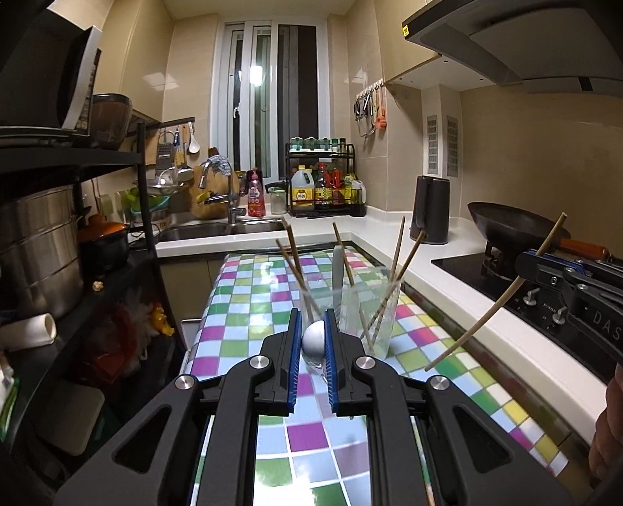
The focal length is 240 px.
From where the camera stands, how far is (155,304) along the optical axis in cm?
86.2

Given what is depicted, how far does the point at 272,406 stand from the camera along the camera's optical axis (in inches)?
2.55

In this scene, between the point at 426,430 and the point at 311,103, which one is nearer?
the point at 426,430

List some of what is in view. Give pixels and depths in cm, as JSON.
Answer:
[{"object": "checkered desk", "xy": [242, 313], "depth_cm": 51.2}, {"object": "white spoon", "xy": [314, 339], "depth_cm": 11.1}]

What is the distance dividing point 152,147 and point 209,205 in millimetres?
563

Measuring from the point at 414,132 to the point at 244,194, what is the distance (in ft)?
3.26

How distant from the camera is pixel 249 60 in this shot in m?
1.21

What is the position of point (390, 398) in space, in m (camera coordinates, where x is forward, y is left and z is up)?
(0.060, -0.023, -0.043)

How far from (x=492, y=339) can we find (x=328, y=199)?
1143mm

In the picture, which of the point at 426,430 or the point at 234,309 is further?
the point at 234,309

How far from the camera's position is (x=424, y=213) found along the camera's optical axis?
779mm

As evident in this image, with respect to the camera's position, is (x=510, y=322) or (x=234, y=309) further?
(x=234, y=309)

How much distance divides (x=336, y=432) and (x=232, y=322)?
1.024ft

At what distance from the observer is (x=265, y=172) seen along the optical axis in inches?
58.50

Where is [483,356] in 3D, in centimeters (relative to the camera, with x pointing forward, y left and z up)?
(34.5, -32.8, -19.6)

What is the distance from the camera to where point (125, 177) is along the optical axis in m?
1.07

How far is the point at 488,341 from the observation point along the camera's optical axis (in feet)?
1.08

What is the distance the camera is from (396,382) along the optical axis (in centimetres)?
6.7
